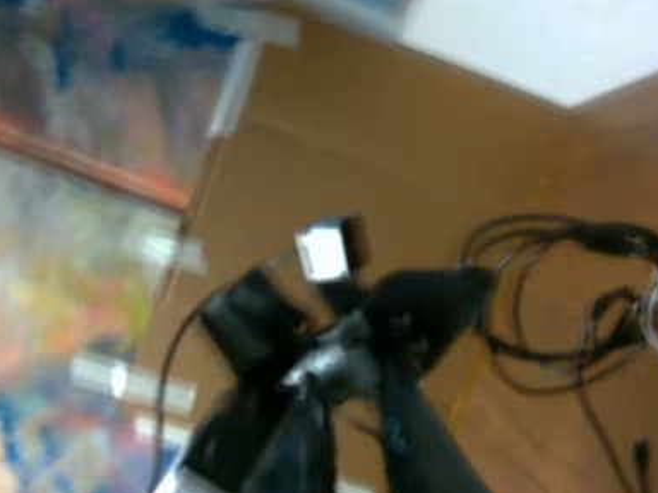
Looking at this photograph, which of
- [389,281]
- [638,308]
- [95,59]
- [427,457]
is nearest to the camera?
[427,457]

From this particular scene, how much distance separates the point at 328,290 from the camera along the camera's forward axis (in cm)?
40.3

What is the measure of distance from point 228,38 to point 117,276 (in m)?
0.478

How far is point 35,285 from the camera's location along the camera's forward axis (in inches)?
40.19

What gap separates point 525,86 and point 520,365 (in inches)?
19.90

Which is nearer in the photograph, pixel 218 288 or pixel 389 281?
pixel 389 281

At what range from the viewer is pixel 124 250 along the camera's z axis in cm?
102.1

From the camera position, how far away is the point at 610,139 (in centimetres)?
83.0

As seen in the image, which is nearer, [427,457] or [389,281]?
[427,457]

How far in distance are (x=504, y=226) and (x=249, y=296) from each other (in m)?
0.723

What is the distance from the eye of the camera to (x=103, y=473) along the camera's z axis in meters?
1.047

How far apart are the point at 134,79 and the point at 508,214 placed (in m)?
0.731

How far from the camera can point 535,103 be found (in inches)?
40.15

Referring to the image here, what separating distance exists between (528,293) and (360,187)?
34.7cm

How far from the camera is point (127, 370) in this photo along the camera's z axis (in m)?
1.035

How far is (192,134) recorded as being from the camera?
1.009 meters

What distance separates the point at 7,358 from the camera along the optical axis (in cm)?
102.8

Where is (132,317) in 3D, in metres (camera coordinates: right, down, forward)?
(-0.357, 0.128, 1.029)

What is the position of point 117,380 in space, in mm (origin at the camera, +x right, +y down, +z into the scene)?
(-386, 245, 1036)

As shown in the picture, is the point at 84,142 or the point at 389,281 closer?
the point at 389,281

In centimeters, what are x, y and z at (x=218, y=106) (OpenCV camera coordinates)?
(-20.0, -25.5, 100.7)

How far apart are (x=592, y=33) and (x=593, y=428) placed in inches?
20.07

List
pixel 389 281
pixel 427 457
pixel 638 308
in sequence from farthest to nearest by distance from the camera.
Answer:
1. pixel 638 308
2. pixel 389 281
3. pixel 427 457
